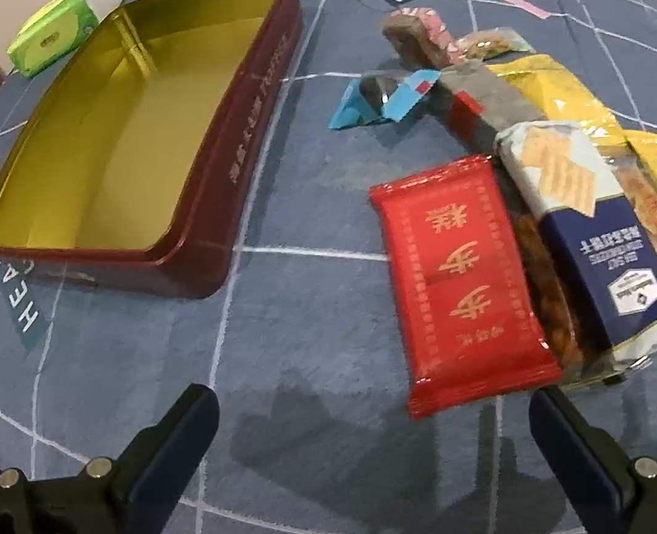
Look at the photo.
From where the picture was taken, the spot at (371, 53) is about 0.23 meters away.
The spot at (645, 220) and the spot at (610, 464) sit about 0.14 meters from each other.
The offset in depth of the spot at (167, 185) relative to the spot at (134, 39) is -0.07 meters.
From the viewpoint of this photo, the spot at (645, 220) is 0.14 meters away.
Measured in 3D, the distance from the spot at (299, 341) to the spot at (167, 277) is 0.06 meters.
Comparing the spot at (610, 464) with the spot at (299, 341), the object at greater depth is the spot at (299, 341).
